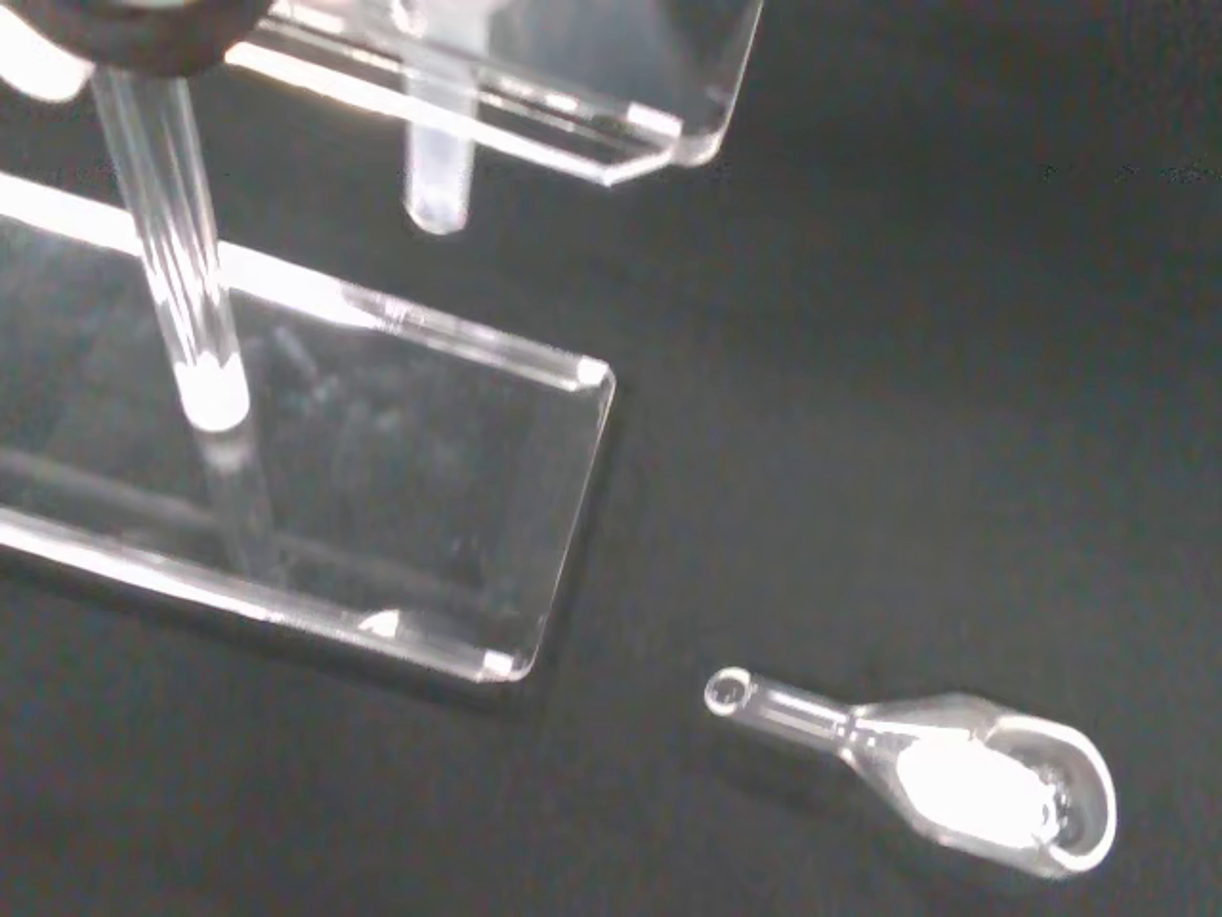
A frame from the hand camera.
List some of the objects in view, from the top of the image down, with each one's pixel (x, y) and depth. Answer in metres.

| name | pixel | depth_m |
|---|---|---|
| clear glass test tube | [151, 138] | 0.219 |
| clear acrylic rack | [188, 415] | 0.309 |

